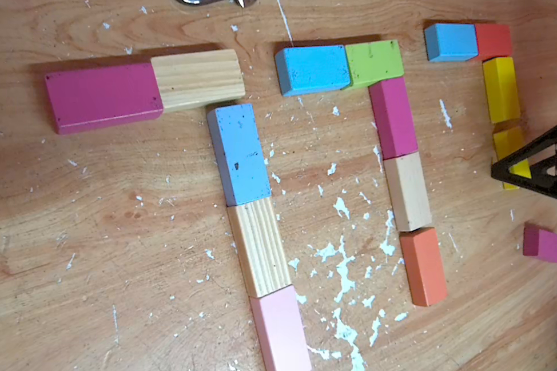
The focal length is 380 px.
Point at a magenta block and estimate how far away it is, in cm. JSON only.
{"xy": [97, 97], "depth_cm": 21.3}
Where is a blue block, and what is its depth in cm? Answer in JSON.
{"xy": [234, 135], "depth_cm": 25.1}
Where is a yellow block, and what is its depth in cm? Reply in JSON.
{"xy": [501, 90], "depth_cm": 39.3}
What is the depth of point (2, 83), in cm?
20.5
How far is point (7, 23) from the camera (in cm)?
20.8
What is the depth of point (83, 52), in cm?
22.5
